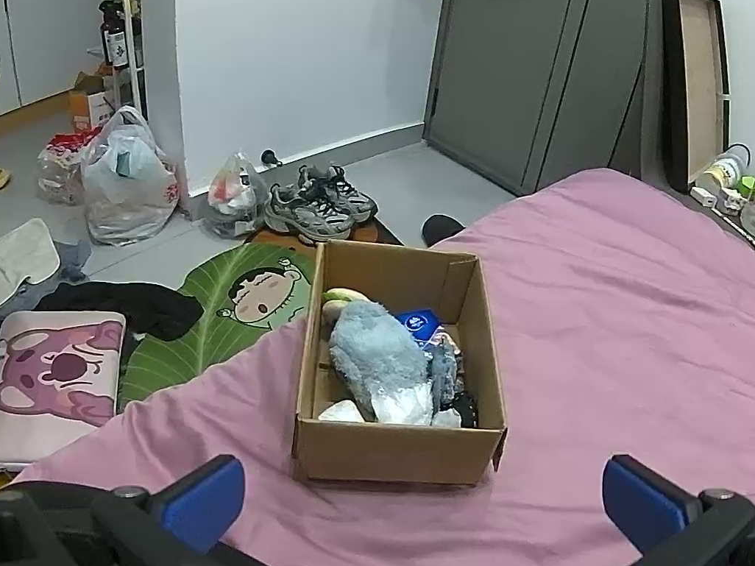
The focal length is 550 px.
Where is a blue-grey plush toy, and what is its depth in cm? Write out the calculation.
Location: (380, 364)
Edges: (350, 392), (416, 343)
Apparent size = sqrt((416 - 350)**2 + (392 - 343)**2) = 82 px
True size ~ 6.6 cm
Depth = focal length * true size / apparent size = 550 * 6.6 / 82 = 44.3 cm
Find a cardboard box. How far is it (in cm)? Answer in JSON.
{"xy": [404, 278], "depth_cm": 51.7}
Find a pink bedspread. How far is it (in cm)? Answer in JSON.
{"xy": [650, 338], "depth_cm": 58.6}
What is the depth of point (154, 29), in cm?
107.0
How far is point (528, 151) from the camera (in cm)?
158.5
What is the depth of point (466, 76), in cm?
161.8
